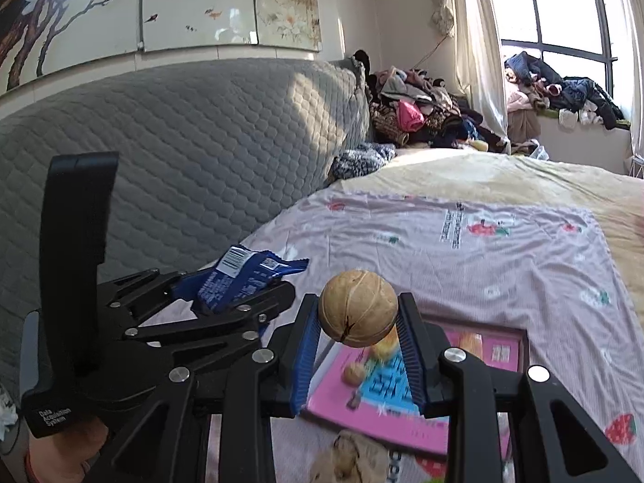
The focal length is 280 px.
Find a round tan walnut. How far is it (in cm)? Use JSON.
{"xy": [357, 307], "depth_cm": 10.3}
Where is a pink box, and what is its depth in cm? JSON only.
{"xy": [401, 426], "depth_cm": 30.7}
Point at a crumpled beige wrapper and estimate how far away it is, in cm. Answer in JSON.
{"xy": [348, 469], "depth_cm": 23.5}
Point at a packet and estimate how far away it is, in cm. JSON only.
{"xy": [242, 280], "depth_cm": 16.9}
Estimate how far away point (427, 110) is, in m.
1.734
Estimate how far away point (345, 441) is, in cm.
26.6
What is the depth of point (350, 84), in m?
1.526
